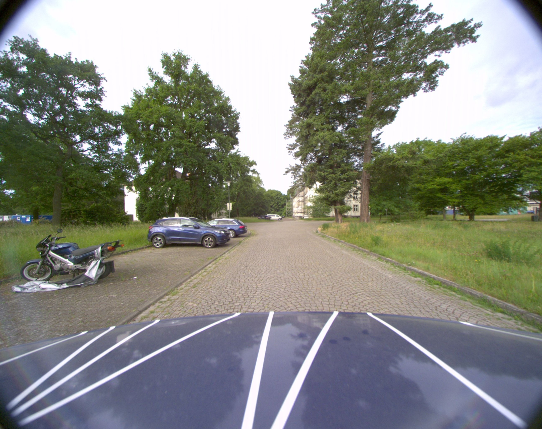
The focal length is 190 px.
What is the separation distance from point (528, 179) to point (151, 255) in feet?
111

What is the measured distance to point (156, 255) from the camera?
342 inches

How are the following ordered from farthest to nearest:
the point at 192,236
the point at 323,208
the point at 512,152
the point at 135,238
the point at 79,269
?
the point at 323,208 → the point at 512,152 → the point at 135,238 → the point at 192,236 → the point at 79,269

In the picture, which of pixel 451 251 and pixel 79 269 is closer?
pixel 79 269

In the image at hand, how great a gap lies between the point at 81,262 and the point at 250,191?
59.7m

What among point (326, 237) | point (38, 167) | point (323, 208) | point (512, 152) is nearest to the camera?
point (326, 237)

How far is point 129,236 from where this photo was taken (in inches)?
407

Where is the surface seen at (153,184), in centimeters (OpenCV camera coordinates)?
(-2157, -573, 3454)

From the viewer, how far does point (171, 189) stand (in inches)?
1048

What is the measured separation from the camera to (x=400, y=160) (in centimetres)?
1461

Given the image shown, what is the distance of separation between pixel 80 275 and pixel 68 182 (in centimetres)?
2364

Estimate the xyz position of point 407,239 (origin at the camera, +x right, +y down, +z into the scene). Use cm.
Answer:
(632, 106, 891)

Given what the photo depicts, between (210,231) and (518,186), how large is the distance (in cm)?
3407

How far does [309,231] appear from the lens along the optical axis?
19.1 m

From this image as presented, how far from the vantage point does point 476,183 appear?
24609 mm

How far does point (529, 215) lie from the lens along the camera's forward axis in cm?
3119

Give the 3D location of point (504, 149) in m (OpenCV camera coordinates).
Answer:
(25.30, -7.25, 20.74)

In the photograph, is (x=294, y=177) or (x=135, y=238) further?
(x=294, y=177)

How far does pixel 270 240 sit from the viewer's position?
13123mm

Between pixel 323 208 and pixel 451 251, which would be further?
pixel 323 208

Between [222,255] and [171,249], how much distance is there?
3.45m

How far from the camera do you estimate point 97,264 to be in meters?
4.63

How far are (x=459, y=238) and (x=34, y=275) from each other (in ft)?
50.2
